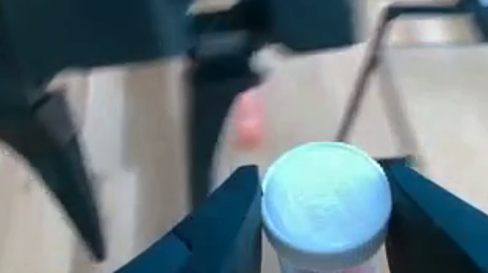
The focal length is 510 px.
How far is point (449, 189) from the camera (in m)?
0.26
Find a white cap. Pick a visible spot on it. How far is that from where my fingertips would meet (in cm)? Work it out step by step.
Where the fingertips would meet: at (327, 184), depth ≈ 10.9 cm
White cap: at (327, 197), depth ≈ 9.7 cm
Forward = object depth - fingertip depth = 9.7 - 10.9 = -1.2 cm
Right of the fingertips ≈ -0.1 cm
Down from the fingertips ≈ 0.0 cm
Total distance = sqrt(forward^2 + right^2 + down^2) = sqrt((-1.2)^2 + (-0.1)^2 + 0.0^2) = 1.2 cm
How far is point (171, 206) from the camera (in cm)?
39.1
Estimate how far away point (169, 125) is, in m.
0.44
